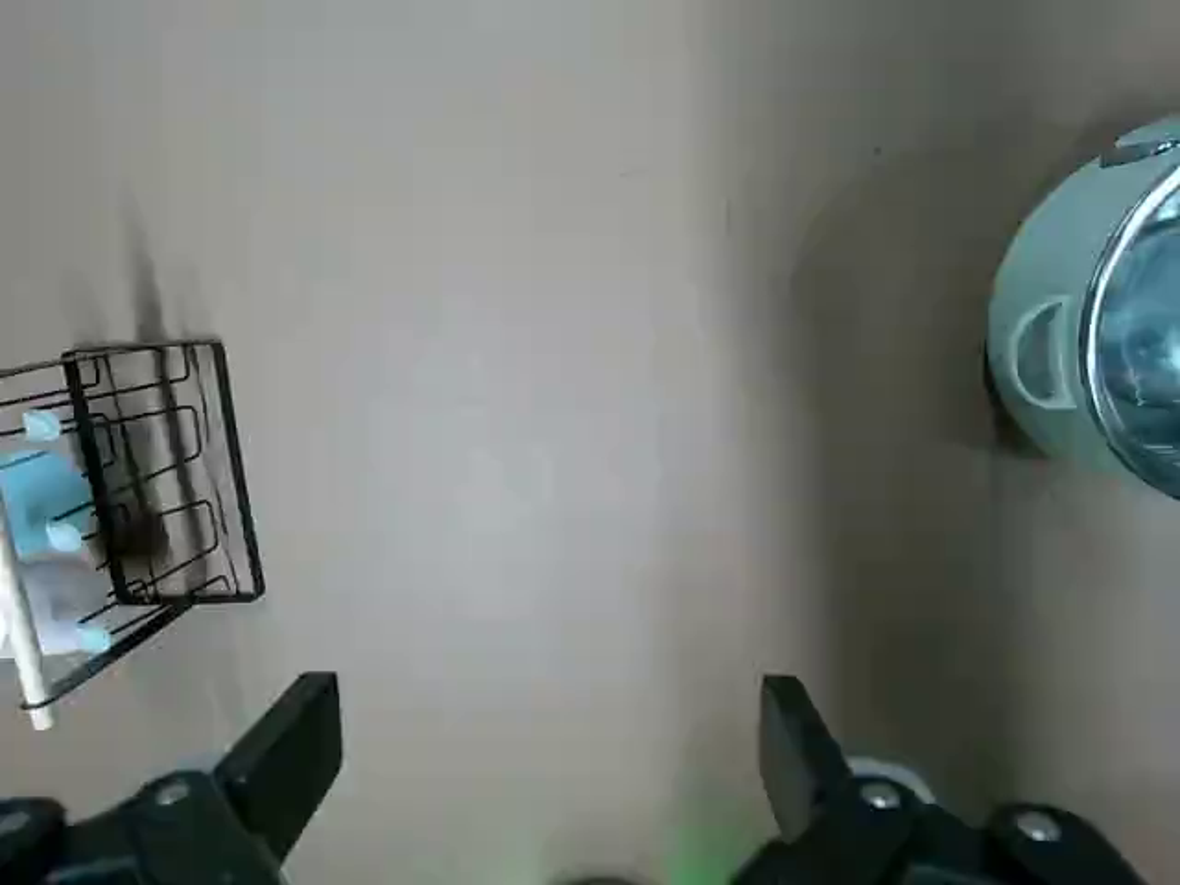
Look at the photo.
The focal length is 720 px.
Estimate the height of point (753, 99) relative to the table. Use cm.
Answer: Relative to the table, the height of point (753, 99) is 0.0 centimetres.
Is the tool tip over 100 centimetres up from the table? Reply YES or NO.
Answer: NO
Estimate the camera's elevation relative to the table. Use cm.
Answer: The camera is 57.4 centimetres above the table.
